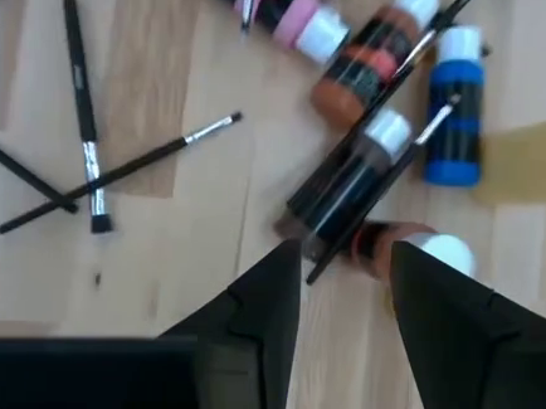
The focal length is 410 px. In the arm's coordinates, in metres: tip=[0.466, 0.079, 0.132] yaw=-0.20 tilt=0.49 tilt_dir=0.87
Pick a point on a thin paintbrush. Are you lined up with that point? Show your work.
Thin paintbrush: at (180, 142)
Where the gripper would land: (266, 231)
Gap right in the picture ≈ -0.052 m
Gap up in the picture ≈ 0.052 m
Picture right, in the arm's axes = (cos(yaw), sin(yaw)) = (cos(-0.20), sin(-0.20)) = (0.980, -0.199)
Picture up, in the arm's axes = (-sin(yaw), cos(yaw)) = (0.199, 0.980)
Move = gap right × picture right + gap up × picture up = -0.052 × (0.980, -0.199) + 0.052 × (0.199, 0.980) = (-0.041, 0.061) m
New position = tip + move = (0.466, 0.079) + (-0.041, 0.061) = (0.425, 0.140) m
Distance to move = √((-0.041)² + 0.061²) = 0.073 m
Lined up (within 0.02 m)? 0.073 ≥ 0.02, so no
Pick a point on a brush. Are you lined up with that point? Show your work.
Brush: at (86, 115)
Where the gripper would land: (266, 231)
Gap right in the picture ≈ -0.103 m
Gap up in the picture ≈ 0.065 m
Picture right, in the arm's axes = (cos(yaw), sin(yaw)) = (cos(-0.20), sin(-0.20)) = (0.980, -0.199)
Picture up, in the arm's axes = (-sin(yaw), cos(yaw)) = (0.199, 0.980)
Move = gap right × picture right + gap up × picture up = -0.103 × (0.980, -0.199) + 0.065 × (0.199, 0.980) = (-0.088, 0.084) m
New position = tip + move = (0.466, 0.079) + (-0.088, 0.084) = (0.378, 0.163) m
Distance to move = √((-0.088)² + 0.084²) = 0.122 m
Lined up (within 0.02 m)? 0.122 ≥ 0.02, so no
